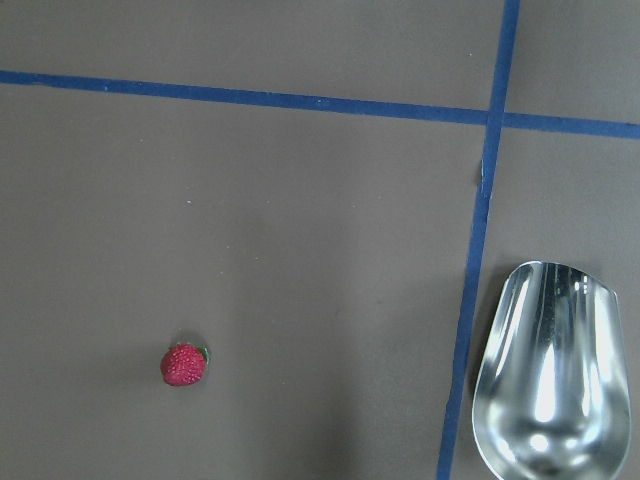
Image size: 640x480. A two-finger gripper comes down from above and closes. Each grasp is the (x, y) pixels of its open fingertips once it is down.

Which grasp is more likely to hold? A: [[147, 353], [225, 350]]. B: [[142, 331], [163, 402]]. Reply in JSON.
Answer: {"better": "A", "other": "misses"}

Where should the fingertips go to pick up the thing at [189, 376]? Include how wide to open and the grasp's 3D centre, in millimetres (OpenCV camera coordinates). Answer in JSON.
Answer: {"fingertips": [[165, 334], [209, 388]], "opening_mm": 53, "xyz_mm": [-102, 94, 353]}

